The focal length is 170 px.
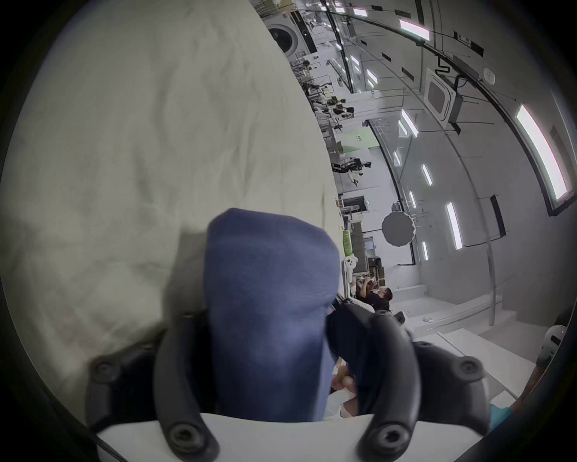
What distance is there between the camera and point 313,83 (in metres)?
5.900

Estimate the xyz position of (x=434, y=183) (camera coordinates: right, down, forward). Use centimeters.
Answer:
(692.6, -229.0, 593.0)

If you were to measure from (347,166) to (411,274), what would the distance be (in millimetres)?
8680

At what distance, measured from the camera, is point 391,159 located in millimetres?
9141

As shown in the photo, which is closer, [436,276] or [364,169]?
[364,169]

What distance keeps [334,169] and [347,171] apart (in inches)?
14.49

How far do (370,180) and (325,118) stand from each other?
2.346 metres

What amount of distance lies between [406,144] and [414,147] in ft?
2.365

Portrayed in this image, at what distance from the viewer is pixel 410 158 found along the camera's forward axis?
7.347 metres

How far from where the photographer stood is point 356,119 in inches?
233.10

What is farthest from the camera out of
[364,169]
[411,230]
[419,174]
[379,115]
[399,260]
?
[399,260]

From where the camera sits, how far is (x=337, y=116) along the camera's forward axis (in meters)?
4.071

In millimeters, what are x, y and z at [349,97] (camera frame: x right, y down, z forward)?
(2455, -5445, 5239)

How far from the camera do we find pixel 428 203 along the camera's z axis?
6.855 m

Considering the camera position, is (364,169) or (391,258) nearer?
(364,169)

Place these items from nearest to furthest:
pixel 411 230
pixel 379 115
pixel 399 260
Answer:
pixel 411 230, pixel 379 115, pixel 399 260

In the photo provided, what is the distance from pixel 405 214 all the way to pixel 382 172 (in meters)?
7.701

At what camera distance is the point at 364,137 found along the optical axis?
15.802ft

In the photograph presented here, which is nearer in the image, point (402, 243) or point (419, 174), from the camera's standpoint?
point (402, 243)

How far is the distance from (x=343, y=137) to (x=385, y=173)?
6.041m

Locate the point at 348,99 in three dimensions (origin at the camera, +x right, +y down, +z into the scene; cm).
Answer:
(241.6, -534.0, 525.4)

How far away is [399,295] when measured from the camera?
8480 mm

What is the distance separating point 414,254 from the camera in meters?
8.345
